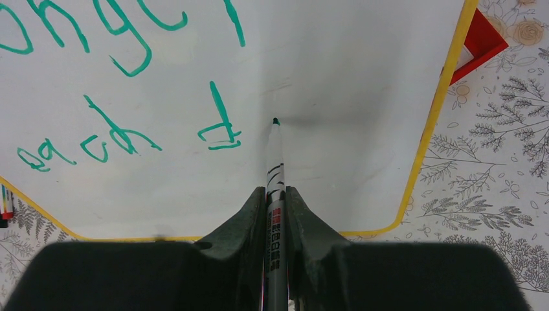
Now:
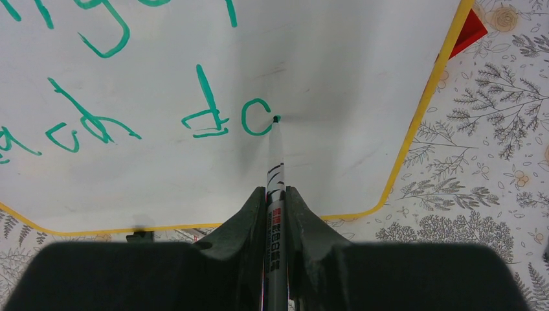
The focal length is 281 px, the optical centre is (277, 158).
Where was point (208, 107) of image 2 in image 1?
[221, 121]
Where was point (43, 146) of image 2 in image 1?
[78, 156]
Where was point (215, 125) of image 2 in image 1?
[229, 138]
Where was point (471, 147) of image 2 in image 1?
[498, 163]
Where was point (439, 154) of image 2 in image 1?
[462, 171]
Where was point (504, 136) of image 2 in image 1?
[534, 152]
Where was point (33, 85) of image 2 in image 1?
[72, 101]
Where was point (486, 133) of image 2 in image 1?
[514, 149]
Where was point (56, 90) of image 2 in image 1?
[89, 105]
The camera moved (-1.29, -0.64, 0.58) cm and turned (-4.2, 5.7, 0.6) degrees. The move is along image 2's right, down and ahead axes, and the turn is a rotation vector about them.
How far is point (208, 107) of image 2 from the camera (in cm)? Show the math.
Match in image 1: (221, 121)
Lens distortion: small
Corrected for the turn = (221, 121) rotated by (4.2, -5.7, -0.6) degrees = (190, 99)
Disparity in x = 190 - 208 = -18 px
Pixels from centre = 190 - 277 = -87 px
Depth = (focal length * move right - pixels from centre * move ahead) / disparity = (281 * (-1.29) - (-87) * 0.58) / (-18) = (-362.49 - (-50.46)) / (-18) = -312.03 / (-18) = 17.3 cm
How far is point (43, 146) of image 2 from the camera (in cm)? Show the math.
Match in image 1: (78, 156)
Lens distortion: small
Corrected for the turn = (78, 156) rotated by (4.2, -5.7, -0.6) degrees = (32, 137)
Disparity in x = 32 - 43 = -11 px
Pixels from centre = 32 - 277 = -245 px
Depth = (focal length * move right - pixels from centre * move ahead) / disparity = (281 * (-1.29) - (-245) * 0.58) / (-11) = (-362.49 - (-142.1)) / (-11) = -220.39 / (-11) = 20.0 cm
